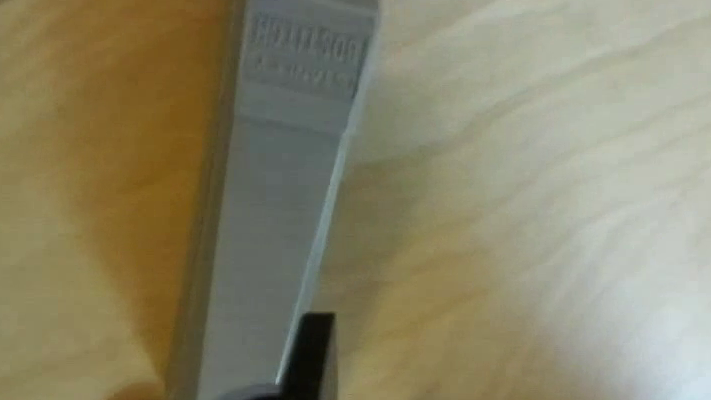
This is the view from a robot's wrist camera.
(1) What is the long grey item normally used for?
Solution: It is used to fasten sheets of paper together.
(2) does the grey stapler seen at (278, 181) sit closer to the lens than pixel (666, 356) does
Solution: Yes.
(3) How far does the camera sit from pixel (118, 164)?
Solution: About 226 mm from the camera.
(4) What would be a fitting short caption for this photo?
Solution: Stapler on a wooden surface
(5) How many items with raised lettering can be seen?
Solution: One
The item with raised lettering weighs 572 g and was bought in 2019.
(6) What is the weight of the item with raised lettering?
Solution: 572 g
